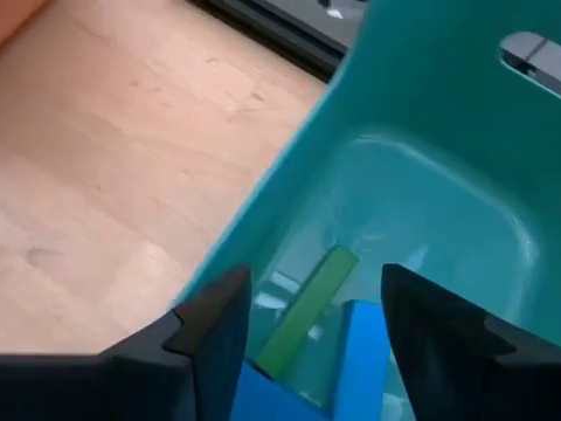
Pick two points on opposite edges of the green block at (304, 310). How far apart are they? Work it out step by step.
Physical size ≈ 1.5 cm
Edges: (293, 303), (316, 318)
Size in pixels = sqrt((316 - 293)^2 + (318 - 303)^2) = 27 px
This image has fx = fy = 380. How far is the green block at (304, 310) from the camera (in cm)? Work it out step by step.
Distance = focal length * physical size / size in pixels = 380 * 1.5 / 27 = 21.1 cm
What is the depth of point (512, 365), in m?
0.054
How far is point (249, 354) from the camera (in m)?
0.207
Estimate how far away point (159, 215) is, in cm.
22.8
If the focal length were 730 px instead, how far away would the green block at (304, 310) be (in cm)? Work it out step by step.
Distance = focal length * physical size / size in pixels = 730 * 1.5 / 27 = 40.6 cm
